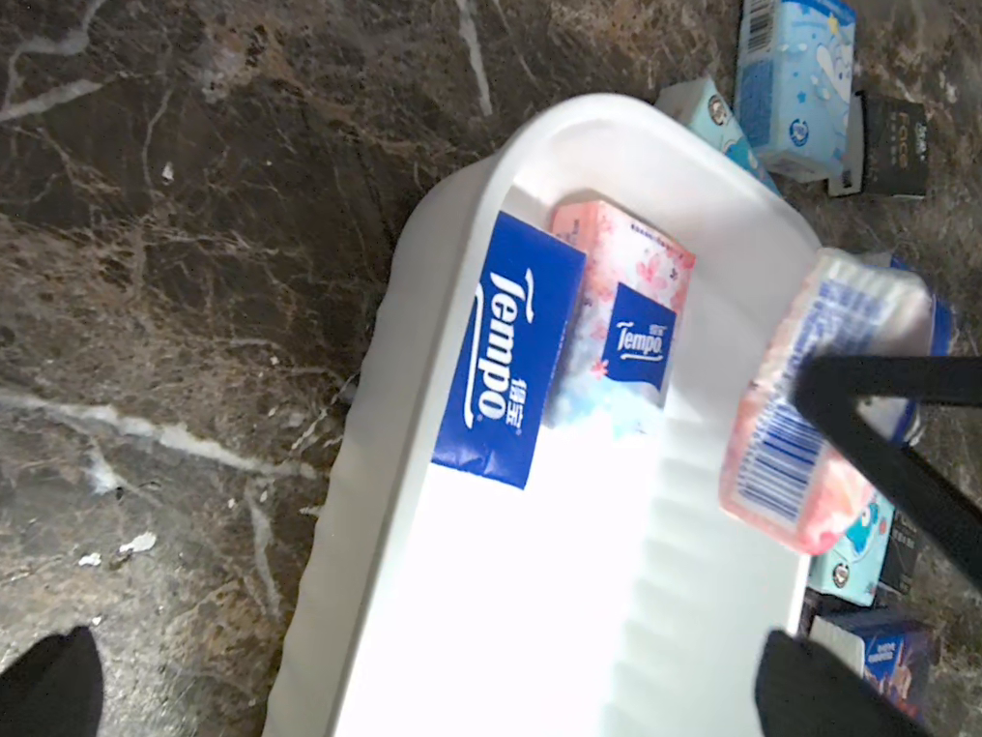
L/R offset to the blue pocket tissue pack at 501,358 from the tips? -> Right 1.7 cm
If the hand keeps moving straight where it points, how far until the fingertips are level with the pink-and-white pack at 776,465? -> 7.4 cm
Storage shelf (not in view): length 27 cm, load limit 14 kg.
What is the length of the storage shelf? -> 27 cm
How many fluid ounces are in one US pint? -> 16 fluid ounces
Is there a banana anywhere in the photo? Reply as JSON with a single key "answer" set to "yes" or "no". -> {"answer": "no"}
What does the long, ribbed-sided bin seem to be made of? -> White plastic
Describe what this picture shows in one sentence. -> A black gripper holds a pink-and-white pack near a white bin containing two Tempo packs, with more small packs scattered on a dark marbled surface.
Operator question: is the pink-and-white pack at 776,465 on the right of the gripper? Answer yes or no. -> Yes
